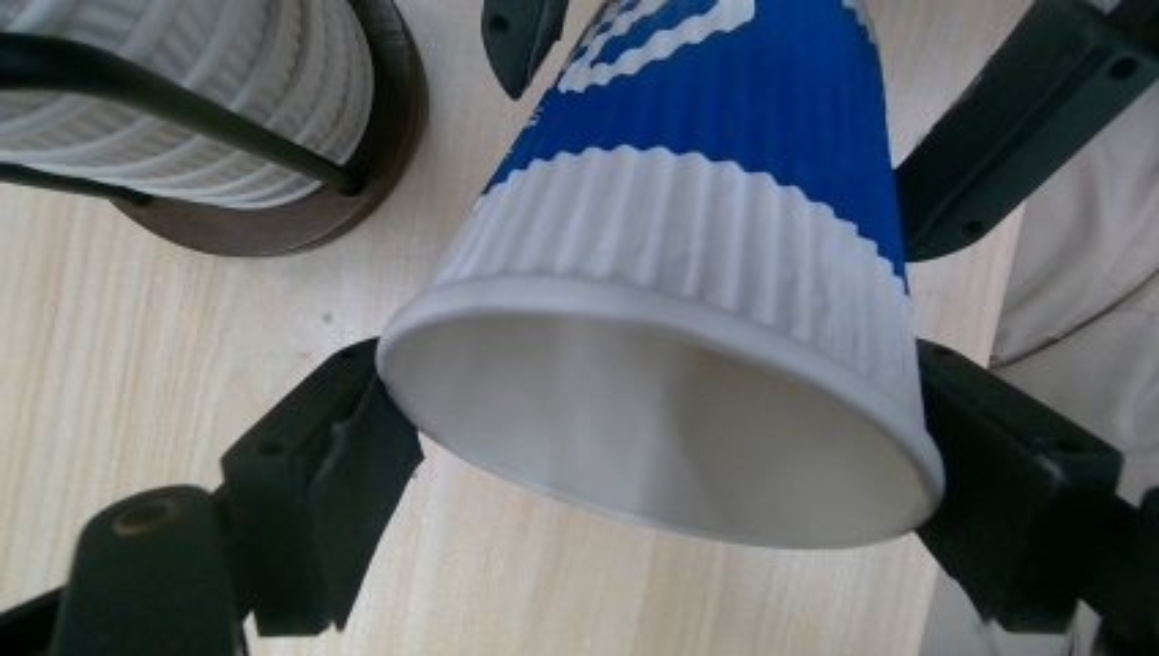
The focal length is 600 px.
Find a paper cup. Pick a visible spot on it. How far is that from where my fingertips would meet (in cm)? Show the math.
Where the fingertips would meet: pixel (630, 367), depth ≈ 11.4 cm
Paper cup: pixel (706, 321), depth ≈ 4.7 cm
Ahead = object depth - fingertip depth = 4.7 - 11.4 = -6.7 cm
Right of the fingertips ≈ 0.0 cm
Down from the fingertips ≈ -0.8 cm
Total distance = √(ahead² + right² + down²) = √((-6.7)² + 0.0² + (-0.8)²) = 6.7 cm
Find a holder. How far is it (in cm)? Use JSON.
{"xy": [288, 228], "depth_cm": 18.5}
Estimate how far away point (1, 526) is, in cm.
19.6
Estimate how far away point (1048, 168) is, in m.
0.086
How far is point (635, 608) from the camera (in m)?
0.212
